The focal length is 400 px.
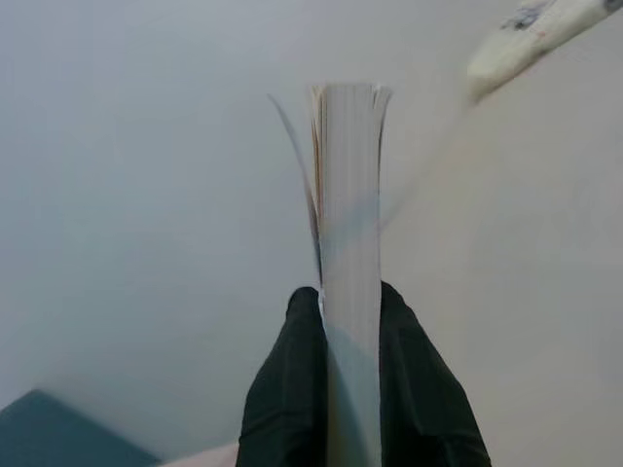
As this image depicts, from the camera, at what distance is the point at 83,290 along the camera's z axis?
85.9cm

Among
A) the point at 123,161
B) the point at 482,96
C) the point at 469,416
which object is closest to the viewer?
the point at 469,416

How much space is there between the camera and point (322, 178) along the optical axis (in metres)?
0.101

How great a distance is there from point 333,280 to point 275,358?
23 millimetres

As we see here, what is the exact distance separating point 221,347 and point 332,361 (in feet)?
2.964

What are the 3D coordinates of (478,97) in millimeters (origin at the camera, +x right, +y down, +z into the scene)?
(445, -367, 1081)

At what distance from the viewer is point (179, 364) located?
2.971 ft

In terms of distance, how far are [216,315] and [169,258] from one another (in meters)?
0.169

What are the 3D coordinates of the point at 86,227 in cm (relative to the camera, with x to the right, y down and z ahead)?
(-49.3, -1.1, 85.1)

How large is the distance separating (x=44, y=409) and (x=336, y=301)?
998mm

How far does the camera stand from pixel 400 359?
0.071 m

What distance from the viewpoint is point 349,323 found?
0.083m

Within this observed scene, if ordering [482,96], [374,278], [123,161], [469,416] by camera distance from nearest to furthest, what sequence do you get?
[469,416] → [374,278] → [123,161] → [482,96]

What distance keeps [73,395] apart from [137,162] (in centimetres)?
52.9

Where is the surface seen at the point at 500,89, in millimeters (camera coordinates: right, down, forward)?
(476, -368, 1018)

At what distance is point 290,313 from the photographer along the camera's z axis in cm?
8.5

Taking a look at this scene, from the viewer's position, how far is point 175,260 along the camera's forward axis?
0.889m

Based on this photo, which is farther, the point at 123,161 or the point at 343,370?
the point at 123,161

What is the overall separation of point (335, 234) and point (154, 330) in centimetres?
90.2

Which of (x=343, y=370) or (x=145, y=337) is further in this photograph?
(x=145, y=337)

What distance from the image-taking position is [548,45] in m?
0.919

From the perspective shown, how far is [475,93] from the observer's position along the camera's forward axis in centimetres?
108.5

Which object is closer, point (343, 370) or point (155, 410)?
point (343, 370)
